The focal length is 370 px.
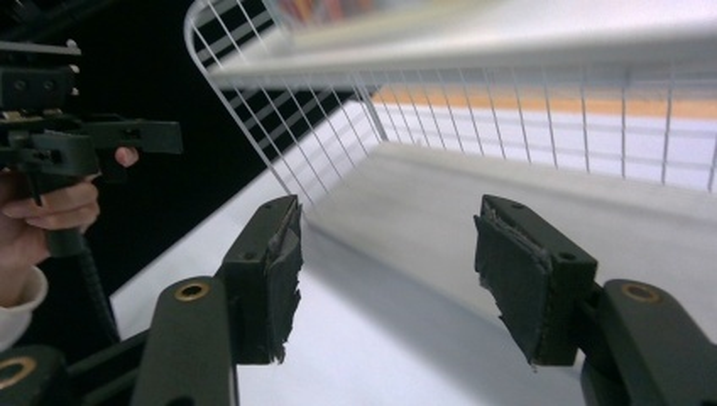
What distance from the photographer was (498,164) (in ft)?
1.172

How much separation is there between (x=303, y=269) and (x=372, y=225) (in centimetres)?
9.0

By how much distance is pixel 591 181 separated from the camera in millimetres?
295

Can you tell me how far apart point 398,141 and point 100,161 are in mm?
328

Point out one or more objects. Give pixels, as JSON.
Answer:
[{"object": "shelf", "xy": [523, 127]}]

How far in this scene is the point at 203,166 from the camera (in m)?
1.130

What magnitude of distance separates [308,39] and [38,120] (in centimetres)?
19.7

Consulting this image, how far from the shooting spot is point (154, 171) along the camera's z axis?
105.5 centimetres

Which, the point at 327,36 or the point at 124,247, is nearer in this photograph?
the point at 327,36

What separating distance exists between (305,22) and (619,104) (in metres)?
0.333

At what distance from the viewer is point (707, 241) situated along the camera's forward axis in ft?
0.739

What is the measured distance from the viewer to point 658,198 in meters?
0.259

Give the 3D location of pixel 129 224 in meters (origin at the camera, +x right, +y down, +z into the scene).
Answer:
(-0.662, 0.063, 1.060)

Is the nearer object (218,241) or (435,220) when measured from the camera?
(435,220)

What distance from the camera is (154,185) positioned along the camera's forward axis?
3.493 ft

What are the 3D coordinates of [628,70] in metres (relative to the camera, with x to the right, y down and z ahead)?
(0.068, -0.033, 0.091)

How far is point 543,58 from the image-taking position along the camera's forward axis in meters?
0.104

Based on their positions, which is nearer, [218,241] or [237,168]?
[218,241]
